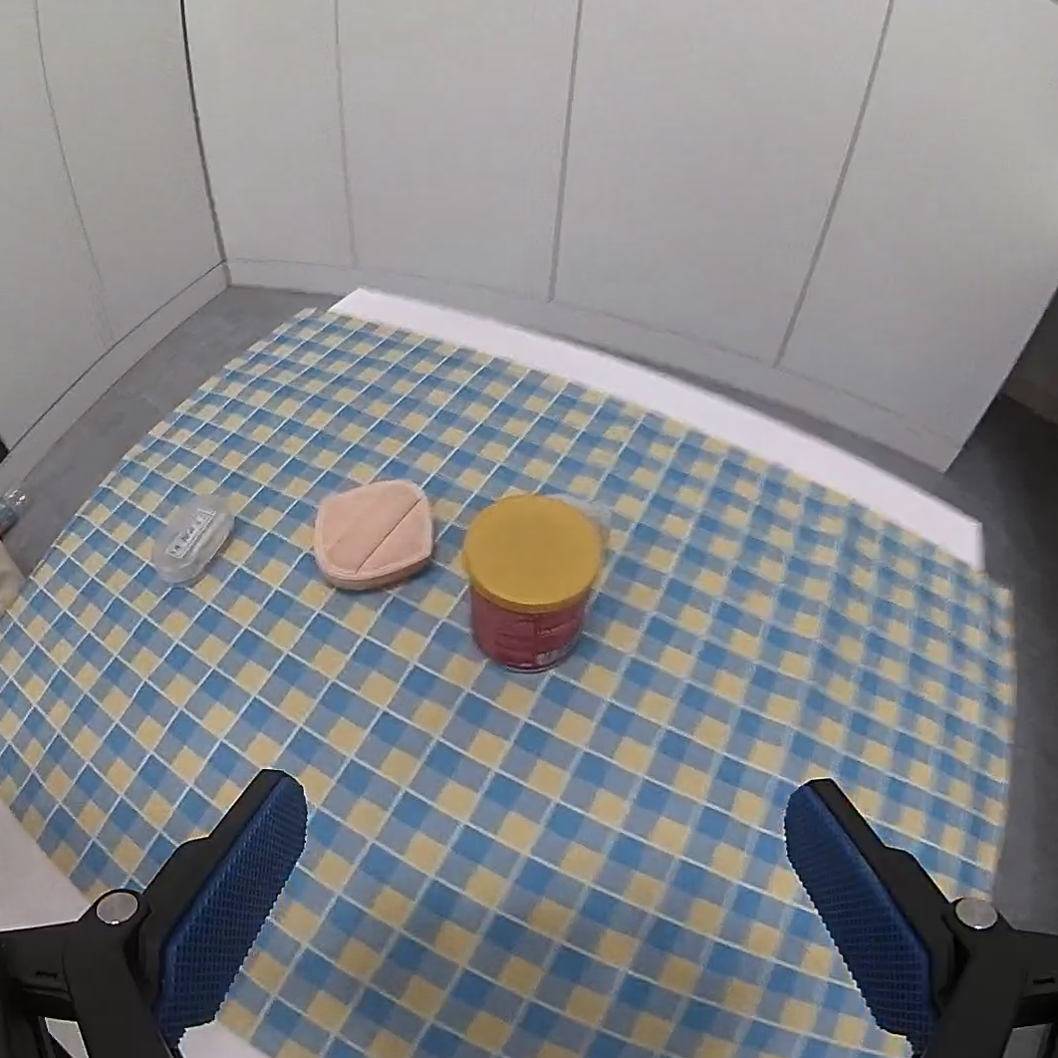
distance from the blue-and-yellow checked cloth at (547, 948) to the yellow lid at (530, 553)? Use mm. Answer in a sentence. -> A string stretched from the blue-and-yellow checked cloth at (547, 948) to the yellow lid at (530, 553) would measure 162 millimetres.
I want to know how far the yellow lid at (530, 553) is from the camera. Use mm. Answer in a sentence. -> From where the picture was taken, the yellow lid at (530, 553) is about 248 millimetres away.
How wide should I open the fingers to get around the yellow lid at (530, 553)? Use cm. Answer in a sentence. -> For the yellow lid at (530, 553), the width is 6 centimetres.
